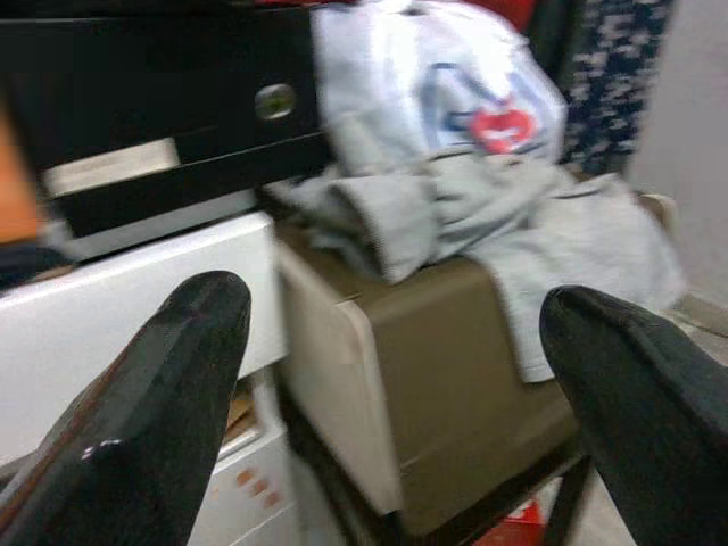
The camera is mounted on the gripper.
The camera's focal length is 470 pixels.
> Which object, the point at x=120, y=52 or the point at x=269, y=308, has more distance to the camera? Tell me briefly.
Probably the point at x=269, y=308.
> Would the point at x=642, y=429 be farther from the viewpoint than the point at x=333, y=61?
no
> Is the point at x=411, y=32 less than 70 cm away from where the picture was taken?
yes
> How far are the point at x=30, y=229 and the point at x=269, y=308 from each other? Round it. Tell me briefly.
Looks like 18 cm.
